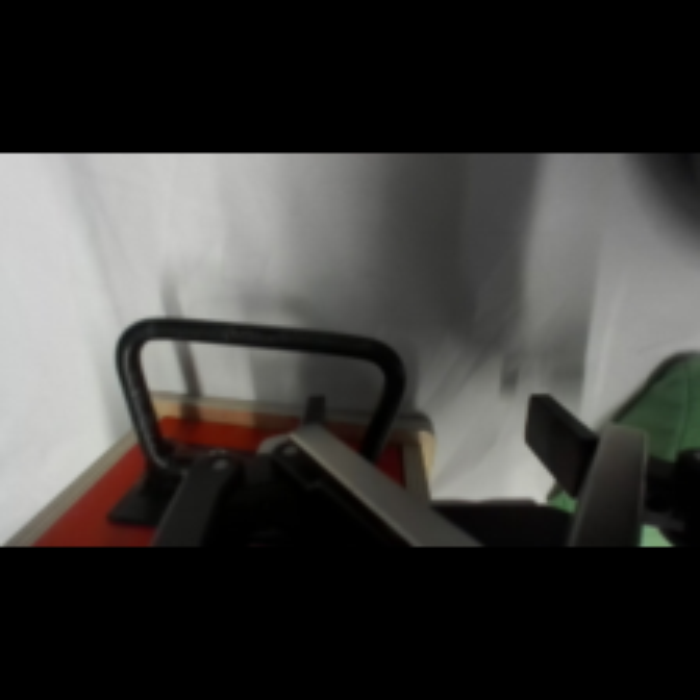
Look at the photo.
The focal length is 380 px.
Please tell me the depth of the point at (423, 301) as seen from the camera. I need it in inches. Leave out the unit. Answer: 7
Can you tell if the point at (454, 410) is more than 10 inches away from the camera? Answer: No.
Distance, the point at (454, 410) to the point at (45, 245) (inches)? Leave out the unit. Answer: 8
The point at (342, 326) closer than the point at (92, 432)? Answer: Yes.
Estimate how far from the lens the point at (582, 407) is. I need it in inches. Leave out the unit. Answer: 7
